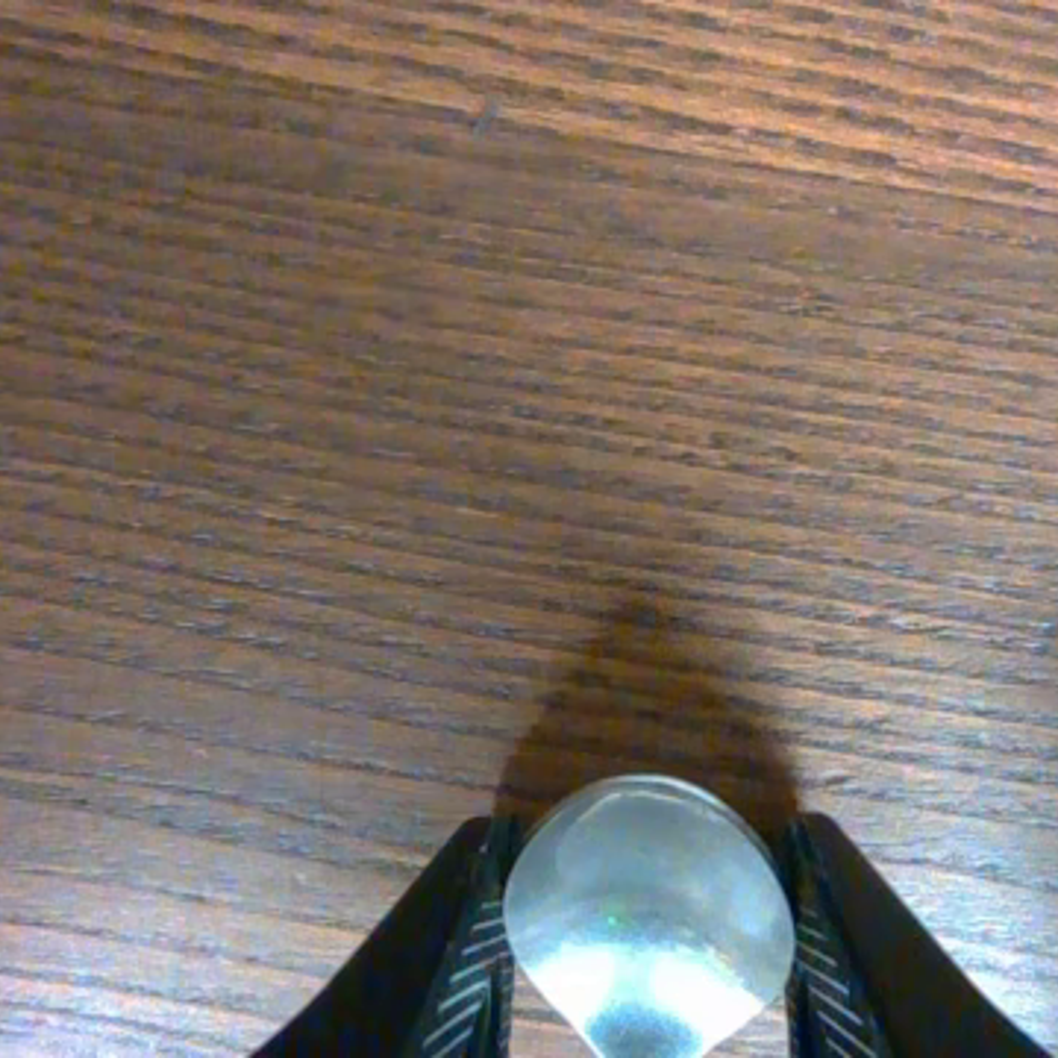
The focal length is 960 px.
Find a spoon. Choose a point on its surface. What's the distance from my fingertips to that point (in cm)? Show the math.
Where the fingertips would meet: pixel (649, 868), depth ≈ 9.5 cm
Spoon: pixel (645, 897), depth ≈ 8.6 cm
Forward = object depth − fingertip depth = 8.6 − 9.5 = -0.9 cm
Right of the fingertips ≈ 0.0 cm
Down from the fingertips ≈ -0.1 cm
Distance = √(forward² + right² + down²) = √((-0.9)² + 0.0² + (-0.1)²) = 0.9 cm
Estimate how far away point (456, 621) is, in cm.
9.6
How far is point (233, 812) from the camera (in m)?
0.099
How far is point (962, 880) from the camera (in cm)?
9.9
